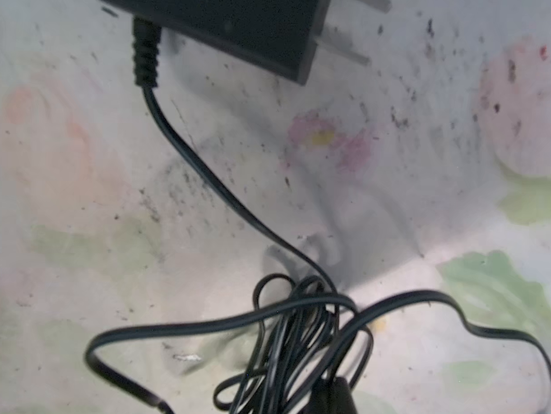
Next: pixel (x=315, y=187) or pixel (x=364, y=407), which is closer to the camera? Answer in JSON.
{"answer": "pixel (x=315, y=187)"}
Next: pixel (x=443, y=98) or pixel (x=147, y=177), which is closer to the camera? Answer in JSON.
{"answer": "pixel (x=443, y=98)"}
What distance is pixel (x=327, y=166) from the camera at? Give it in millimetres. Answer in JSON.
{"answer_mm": 99}
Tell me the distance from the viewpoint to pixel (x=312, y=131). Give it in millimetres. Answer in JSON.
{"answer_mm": 97}
